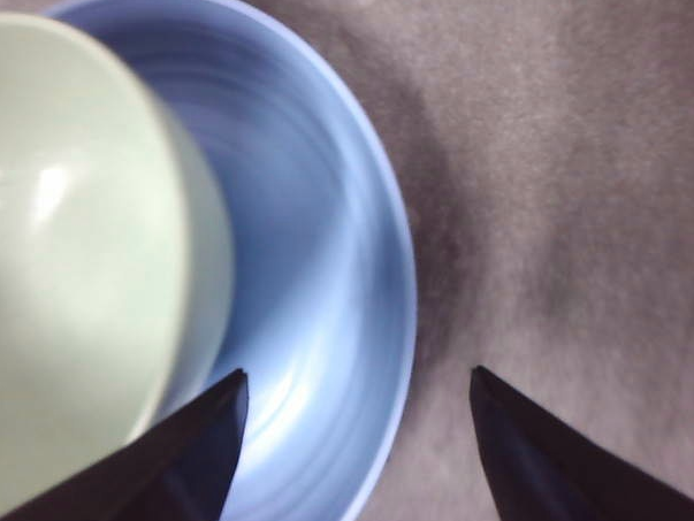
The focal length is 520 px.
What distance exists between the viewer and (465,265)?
0.159 metres

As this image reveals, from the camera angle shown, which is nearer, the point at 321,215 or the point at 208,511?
the point at 208,511

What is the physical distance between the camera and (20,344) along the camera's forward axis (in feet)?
0.626

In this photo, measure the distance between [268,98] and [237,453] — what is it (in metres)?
0.115

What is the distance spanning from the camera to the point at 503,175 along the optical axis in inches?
6.22

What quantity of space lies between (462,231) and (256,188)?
7.2cm

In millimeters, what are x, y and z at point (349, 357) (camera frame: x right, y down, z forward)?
(1, 31, 163)

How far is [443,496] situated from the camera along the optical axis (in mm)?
157

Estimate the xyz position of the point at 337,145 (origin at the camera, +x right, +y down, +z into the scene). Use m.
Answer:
(-0.003, -0.037, 0.165)

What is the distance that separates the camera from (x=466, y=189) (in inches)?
6.34

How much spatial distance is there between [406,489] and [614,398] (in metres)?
0.067

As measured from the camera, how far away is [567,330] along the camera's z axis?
150mm

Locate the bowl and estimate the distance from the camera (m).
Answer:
(60,275), 0.197 m

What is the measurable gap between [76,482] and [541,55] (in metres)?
0.158

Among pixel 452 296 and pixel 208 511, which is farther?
pixel 452 296

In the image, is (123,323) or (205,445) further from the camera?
(123,323)

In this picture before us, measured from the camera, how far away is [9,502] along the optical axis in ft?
0.489

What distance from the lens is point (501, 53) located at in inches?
6.33
